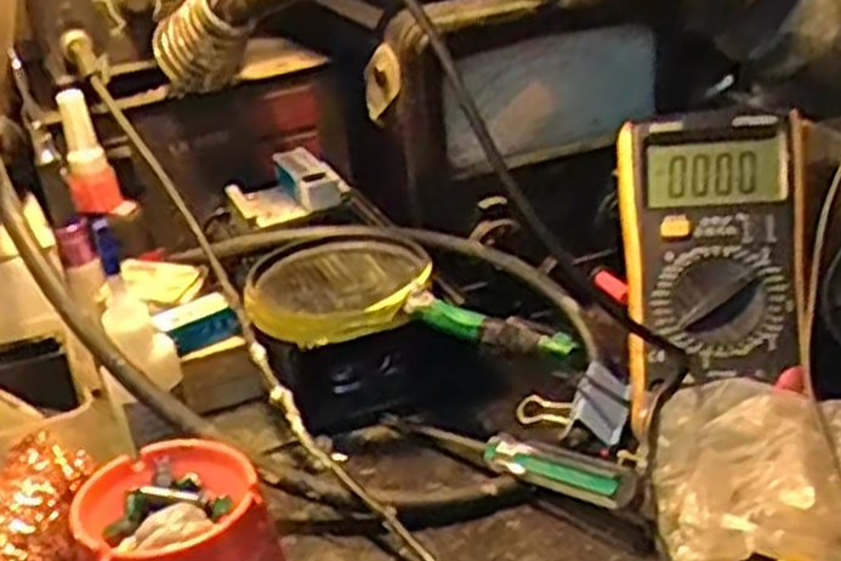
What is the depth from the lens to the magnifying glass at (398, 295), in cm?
48.5
